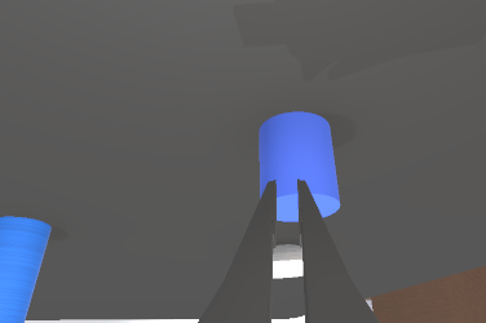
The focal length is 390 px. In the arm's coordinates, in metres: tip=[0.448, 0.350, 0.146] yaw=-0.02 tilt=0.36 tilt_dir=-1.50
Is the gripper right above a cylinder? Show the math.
Cylinder: pixel (299, 158)
Spot straight below the gripper: (280, 75)
Offset right in the image ≈ 0.007 m
Offset up in the image ≈ -0.033 m
Image right, in the arm's axes = (cos(yaw), sin(yaw)) = (cos(-0.02), sin(-0.02)) = (1.000, -0.020)
Image up, in the arm's axes = (-sin(yaw), cos(yaw)) = (0.020, 1.000)
Move = offset right · image right + offset up · image up = 0.007 · (1.000, -0.020) + (-0.033) · (0.020, 1.000) = (0.006, -0.033) m
Target = tip + move = (0.448, 0.350) + (0.006, -0.033) = (0.454, 0.317) m
Distance to move = √(0.006² + (-0.033)²) = 0.034 m
Lined up (within 0.02 m)? 0.034 ≥ 0.02, so no
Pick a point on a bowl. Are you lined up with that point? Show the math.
Bowl: pixel (287, 266)
Spot straight below the gripper: (280, 75)
Offset right in the image ≈ -0.009 m
Offset up in the image ≈ -0.366 m
Image right, in the arm's axes = (cos(yaw), sin(yaw)) = (cos(-0.02), sin(-0.02)) = (1.000, -0.020)
Image up, in the arm's axes = (-sin(yaw), cos(yaw)) = (0.020, 1.000)
Move = offset right · image right + offset up · image up = -0.009 · (1.000, -0.020) + (-0.366) · (0.020, 1.000) = (-0.016, -0.366) m
Target = tip + move = (0.448, 0.350) + (-0.016, -0.366) = (0.432, -0.016) m
Distance to move = √((-0.016)² + (-0.366)²) = 0.366 m
Lined up (within 0.02 m)? 0.366 ≥ 0.02, so no
